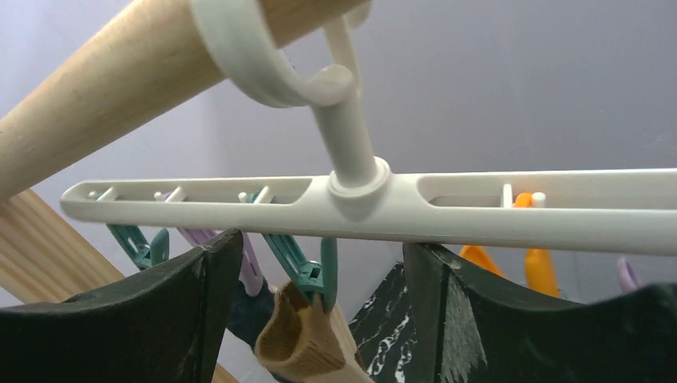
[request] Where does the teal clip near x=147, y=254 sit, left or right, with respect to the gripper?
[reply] Left.
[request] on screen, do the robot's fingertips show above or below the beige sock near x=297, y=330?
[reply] Above.
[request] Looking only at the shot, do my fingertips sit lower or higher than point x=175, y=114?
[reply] Lower.
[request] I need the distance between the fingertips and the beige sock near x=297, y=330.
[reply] 63 millimetres.
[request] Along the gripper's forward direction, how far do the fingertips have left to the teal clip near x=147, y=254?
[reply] 28 millimetres.
